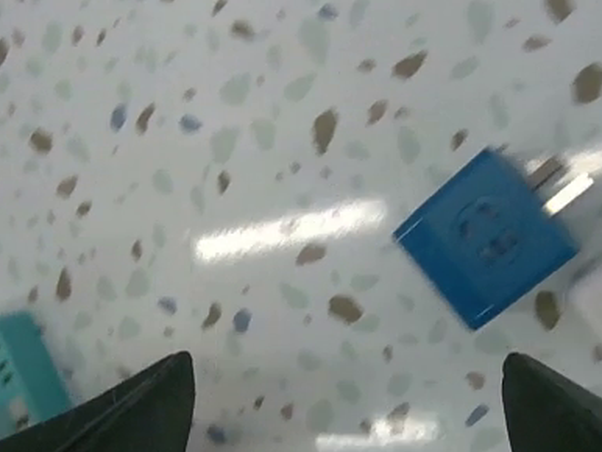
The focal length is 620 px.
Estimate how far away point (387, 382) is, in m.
0.36
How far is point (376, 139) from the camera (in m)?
0.34
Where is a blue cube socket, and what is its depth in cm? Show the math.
Position in the image: (484, 240)
Edge pixels: (442, 187), (528, 291)
Size in the image = sqrt((528 - 442)^2 + (291 - 187)^2) = 135 px
Physical size: about 5.8 cm
Depth = focal length * physical size / size in the image = 620 * 5.8 / 135 = 26.6 cm
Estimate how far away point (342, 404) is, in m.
0.37
